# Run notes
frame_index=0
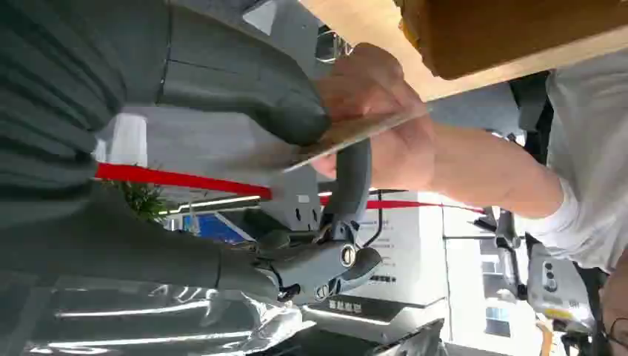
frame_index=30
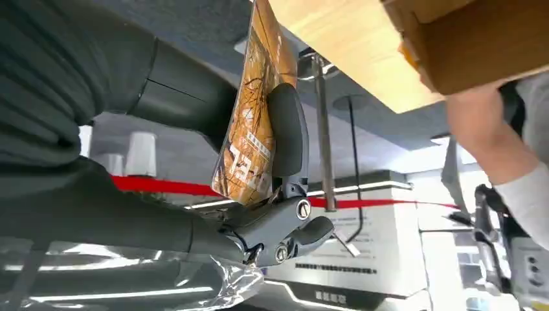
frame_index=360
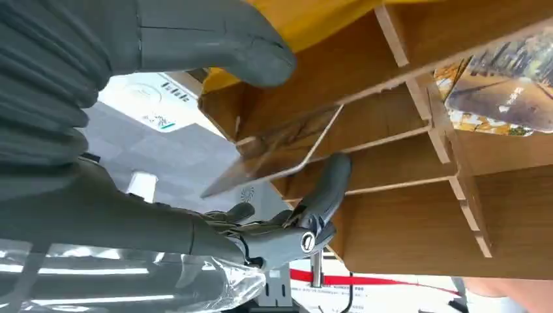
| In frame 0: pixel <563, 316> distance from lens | 1.39 m |
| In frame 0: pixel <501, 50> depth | 0.19 m |
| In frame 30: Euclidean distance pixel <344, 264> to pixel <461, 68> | 4.94 m |
